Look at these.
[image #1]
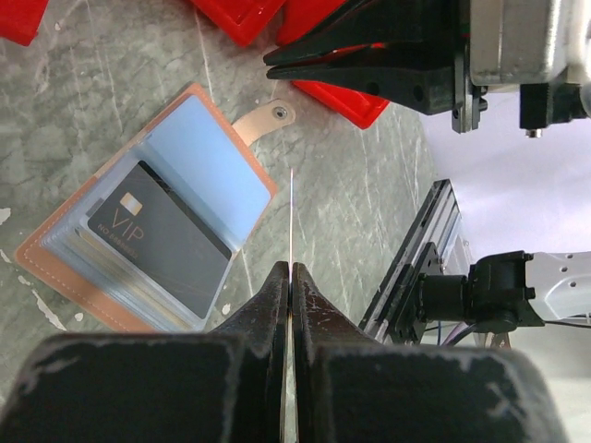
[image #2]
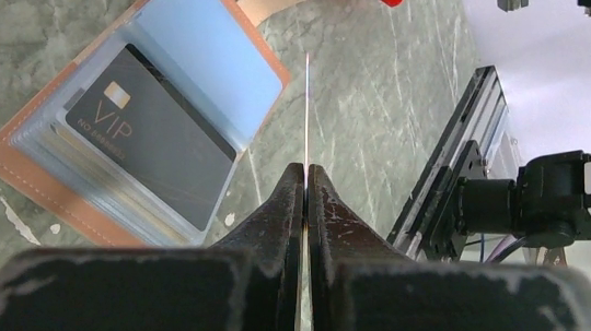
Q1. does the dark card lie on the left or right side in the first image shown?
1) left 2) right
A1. 1) left

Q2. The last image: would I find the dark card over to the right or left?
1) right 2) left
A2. 2) left

